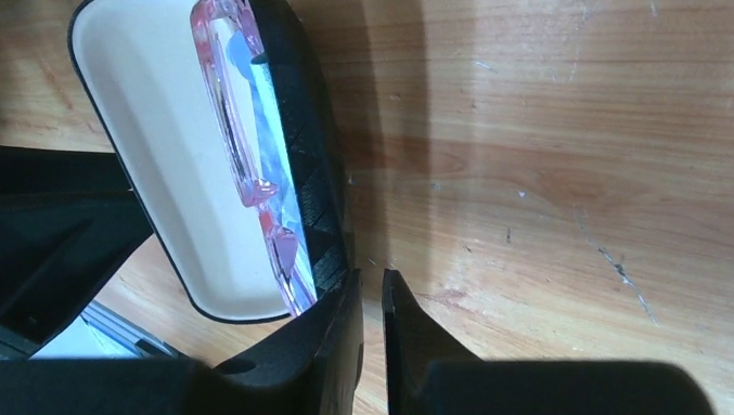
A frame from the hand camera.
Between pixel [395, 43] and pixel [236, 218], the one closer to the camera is pixel [395, 43].
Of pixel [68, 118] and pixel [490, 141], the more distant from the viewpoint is pixel [68, 118].
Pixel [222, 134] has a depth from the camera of 6.0 inches.
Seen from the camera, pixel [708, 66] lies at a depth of 3.7 inches.
